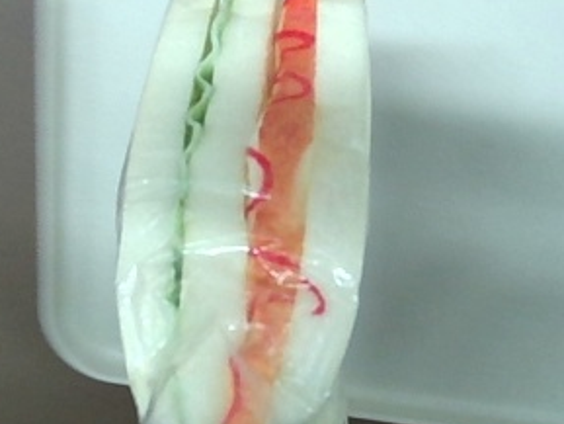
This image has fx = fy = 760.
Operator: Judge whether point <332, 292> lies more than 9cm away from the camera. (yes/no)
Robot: Yes
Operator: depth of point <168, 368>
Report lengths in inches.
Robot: I'd say 5.4in.
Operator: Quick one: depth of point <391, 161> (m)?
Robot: 0.321m, roughly.
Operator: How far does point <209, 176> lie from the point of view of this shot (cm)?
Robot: I'd say 15.5cm.
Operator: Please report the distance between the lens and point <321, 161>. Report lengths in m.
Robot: It's 0.157m away.
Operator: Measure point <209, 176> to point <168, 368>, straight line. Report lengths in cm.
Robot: Around 4.0cm, point to point.
